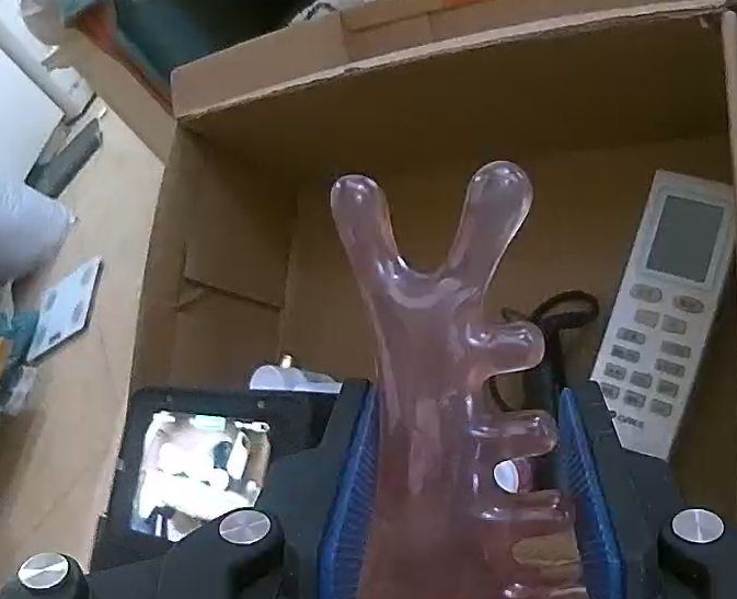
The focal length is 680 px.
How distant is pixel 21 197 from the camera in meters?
1.905

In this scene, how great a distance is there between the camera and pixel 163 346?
34.4cm

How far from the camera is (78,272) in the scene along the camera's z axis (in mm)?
1765

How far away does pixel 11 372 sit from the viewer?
1.607m

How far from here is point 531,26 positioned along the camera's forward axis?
9.03 inches

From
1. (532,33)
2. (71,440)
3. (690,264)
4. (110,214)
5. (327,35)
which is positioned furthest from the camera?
(110,214)

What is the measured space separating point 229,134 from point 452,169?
4.88 inches

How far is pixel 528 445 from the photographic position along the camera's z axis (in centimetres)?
12.3

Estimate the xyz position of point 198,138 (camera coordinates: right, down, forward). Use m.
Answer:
(-0.096, -0.087, 0.360)

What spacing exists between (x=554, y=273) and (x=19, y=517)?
1.453 meters

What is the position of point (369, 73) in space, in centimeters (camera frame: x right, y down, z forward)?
(-0.1, -9.5, 27.6)

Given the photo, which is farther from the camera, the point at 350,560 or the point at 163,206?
the point at 163,206

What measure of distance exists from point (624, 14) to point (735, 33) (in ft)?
0.132

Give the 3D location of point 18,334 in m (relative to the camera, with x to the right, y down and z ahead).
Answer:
(-0.950, 0.113, 1.645)

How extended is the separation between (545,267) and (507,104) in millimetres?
81

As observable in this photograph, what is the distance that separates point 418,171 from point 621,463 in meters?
0.294

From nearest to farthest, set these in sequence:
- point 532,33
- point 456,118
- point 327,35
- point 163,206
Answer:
point 532,33 → point 456,118 → point 163,206 → point 327,35

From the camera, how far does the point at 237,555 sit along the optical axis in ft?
0.262

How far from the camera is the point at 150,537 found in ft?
0.652

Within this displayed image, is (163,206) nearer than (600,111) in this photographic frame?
No

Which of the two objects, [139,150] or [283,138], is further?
[139,150]

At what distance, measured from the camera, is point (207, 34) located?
0.675 metres

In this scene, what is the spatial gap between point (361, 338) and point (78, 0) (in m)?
0.464
